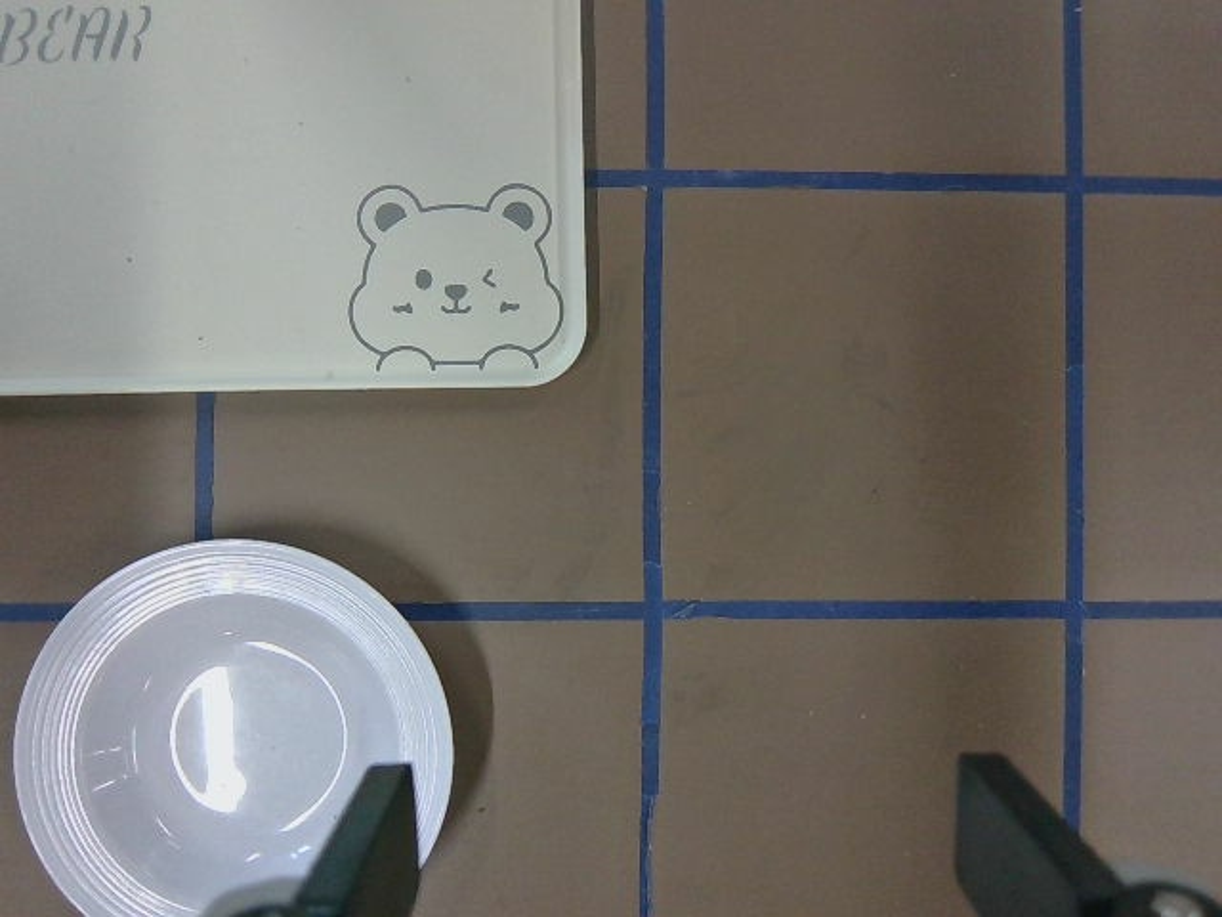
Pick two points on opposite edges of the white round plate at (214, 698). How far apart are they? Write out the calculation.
Physical size ≈ 22.1 cm
Edge pixels: (15, 766), (438, 679)
Apparent size = √((438 - 15)² + (766 - 679)²) = 432 px
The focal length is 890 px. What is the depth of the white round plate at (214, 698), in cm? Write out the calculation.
Distance from the camera = focal length × physical size / apparent size = 890 × 22.1 / 432 = 45.5 cm
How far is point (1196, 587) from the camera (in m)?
0.50
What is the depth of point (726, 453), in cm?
49.6
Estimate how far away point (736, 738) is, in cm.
49.7
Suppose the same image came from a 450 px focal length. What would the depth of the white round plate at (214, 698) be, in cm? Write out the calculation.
Distance from the camera = focal length × physical size / apparent size = 450 × 22.1 / 432 = 23.0 cm
